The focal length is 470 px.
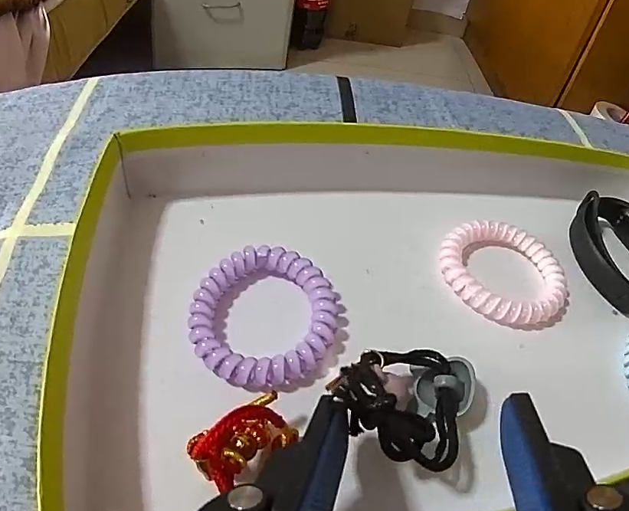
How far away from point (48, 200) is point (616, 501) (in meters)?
0.227

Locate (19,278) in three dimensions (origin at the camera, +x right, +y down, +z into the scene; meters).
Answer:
(-0.121, 0.007, 0.163)

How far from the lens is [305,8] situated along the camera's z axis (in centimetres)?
122.6

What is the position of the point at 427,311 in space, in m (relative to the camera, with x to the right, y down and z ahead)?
(0.041, 0.020, 0.168)

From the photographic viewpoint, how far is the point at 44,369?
10.8cm

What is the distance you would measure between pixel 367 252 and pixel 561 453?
11.5 centimetres

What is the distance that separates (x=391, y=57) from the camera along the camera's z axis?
4.517 ft

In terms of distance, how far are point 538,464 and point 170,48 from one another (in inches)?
51.89

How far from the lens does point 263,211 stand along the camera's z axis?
194 mm

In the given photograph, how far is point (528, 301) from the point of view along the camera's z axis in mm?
170

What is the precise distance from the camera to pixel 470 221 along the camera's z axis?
20.1 cm

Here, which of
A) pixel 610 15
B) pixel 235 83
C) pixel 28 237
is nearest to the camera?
pixel 28 237

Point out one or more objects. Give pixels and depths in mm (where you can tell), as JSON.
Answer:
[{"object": "red knot charm", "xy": [234, 441], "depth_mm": 118}, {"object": "pink coil ring", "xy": [502, 273]}, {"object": "purple coil ring", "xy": [266, 330]}, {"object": "black wristband", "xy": [625, 253]}, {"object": "black cord charm", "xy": [414, 411]}]

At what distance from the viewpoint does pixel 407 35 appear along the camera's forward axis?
1.505 metres

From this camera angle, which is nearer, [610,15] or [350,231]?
[350,231]

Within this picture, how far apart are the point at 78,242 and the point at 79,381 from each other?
0.141 ft

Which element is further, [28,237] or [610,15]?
[610,15]

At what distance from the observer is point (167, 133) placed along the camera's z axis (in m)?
0.177
